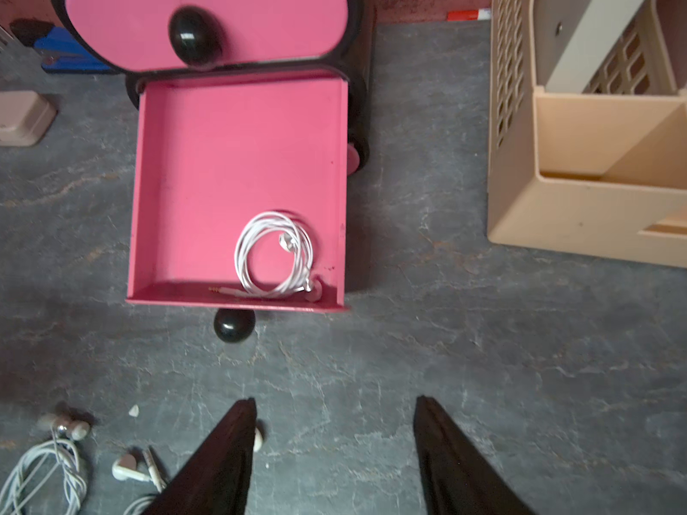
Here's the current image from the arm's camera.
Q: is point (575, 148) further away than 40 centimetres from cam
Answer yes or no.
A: No.
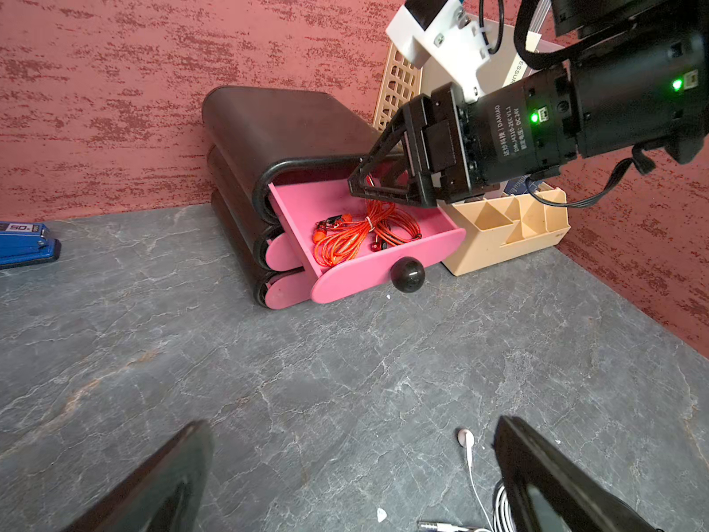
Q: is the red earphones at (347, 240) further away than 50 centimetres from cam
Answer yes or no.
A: No.
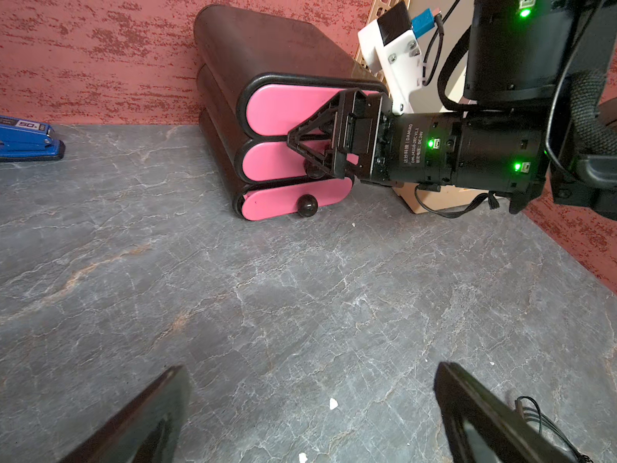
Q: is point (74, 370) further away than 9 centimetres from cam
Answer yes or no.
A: Yes.
